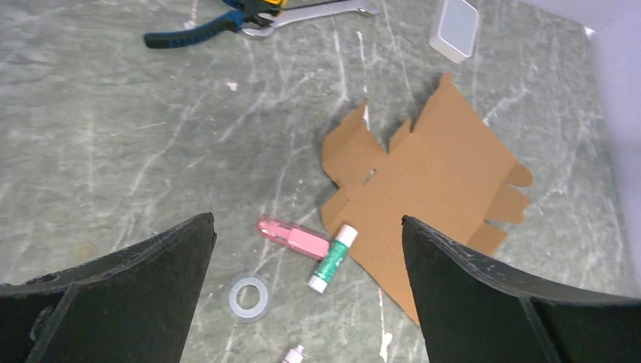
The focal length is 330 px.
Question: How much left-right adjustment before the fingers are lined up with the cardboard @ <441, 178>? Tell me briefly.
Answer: About 0.183 m to the right, I think.

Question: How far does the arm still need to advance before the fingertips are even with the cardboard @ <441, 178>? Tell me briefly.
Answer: Approximately 0.230 m.

